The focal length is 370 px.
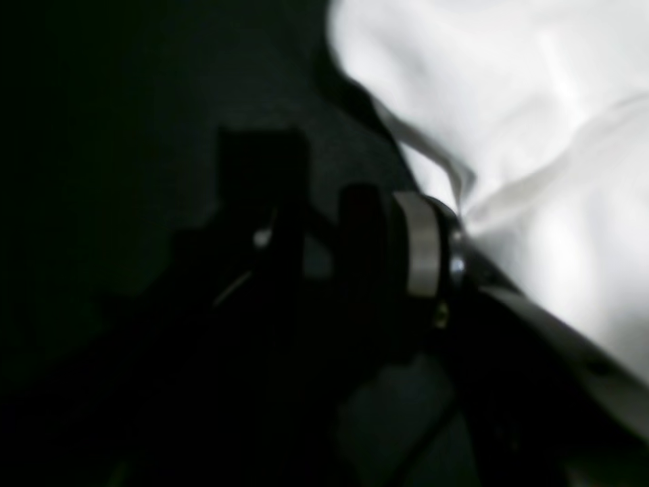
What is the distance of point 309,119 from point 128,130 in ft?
0.236

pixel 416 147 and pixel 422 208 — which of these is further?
pixel 416 147

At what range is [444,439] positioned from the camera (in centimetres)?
14.7

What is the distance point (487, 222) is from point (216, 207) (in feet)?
0.338

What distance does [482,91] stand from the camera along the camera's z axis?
12.6 cm

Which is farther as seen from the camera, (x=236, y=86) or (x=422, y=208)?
(x=236, y=86)

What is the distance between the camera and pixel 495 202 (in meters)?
0.127

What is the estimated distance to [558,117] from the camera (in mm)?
125

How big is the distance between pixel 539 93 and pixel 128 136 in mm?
156

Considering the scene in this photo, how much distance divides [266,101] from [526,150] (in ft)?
0.317

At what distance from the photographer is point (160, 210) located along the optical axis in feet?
0.501

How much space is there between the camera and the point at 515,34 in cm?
12.5

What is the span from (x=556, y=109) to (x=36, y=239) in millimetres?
211

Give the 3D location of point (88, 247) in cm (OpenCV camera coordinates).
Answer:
(-9.7, 0.2, 15.9)

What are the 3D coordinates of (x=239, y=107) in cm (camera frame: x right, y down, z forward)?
(-3.2, -5.1, 14.3)

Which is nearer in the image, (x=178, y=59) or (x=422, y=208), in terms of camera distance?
(x=422, y=208)

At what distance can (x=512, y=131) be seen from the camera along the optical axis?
0.124 m

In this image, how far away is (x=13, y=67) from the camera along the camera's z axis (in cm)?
15.5

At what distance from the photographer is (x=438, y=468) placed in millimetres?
149

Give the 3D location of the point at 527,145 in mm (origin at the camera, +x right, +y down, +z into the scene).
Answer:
(72, -35, 124)

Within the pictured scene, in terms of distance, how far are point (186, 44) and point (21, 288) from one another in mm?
124
